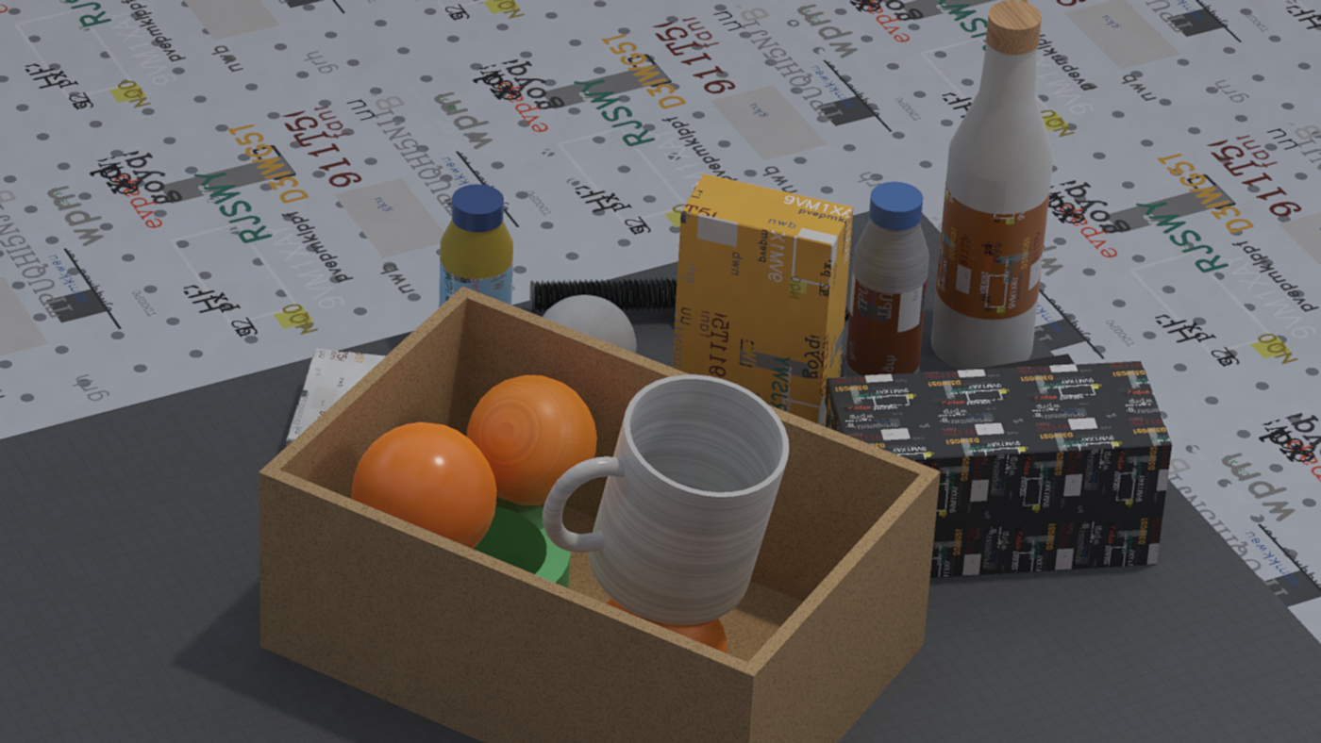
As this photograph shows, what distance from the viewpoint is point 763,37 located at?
4.38m

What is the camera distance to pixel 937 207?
4.19 meters

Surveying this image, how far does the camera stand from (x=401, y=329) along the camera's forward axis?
401.8 cm

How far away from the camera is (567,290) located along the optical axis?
2.93 meters

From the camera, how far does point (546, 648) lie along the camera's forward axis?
2.57 m

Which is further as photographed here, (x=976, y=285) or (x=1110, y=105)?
(x=1110, y=105)

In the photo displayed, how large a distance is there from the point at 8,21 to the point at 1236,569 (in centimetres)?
185.6

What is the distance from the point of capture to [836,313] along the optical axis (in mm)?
2774

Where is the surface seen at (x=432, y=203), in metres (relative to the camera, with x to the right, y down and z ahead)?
(-0.190, -0.141, 4.161)

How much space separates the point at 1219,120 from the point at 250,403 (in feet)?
5.36

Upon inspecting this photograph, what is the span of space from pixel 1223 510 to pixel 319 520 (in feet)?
4.60

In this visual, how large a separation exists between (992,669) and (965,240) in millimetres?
288

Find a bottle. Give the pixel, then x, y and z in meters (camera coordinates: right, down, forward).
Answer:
[995, 206], at (0.191, -0.095, 2.843)

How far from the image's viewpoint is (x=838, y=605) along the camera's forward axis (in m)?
2.58

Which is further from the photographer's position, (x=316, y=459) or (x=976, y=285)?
(x=976, y=285)

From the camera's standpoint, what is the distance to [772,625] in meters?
2.72

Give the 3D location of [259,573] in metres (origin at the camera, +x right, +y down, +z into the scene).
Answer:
(-0.214, 0.108, 2.661)
